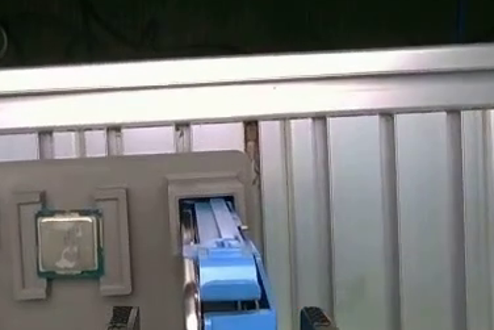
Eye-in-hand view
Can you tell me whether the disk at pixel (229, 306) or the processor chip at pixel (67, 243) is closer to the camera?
the disk
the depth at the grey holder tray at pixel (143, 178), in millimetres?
295mm
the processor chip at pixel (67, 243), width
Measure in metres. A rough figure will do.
0.03m
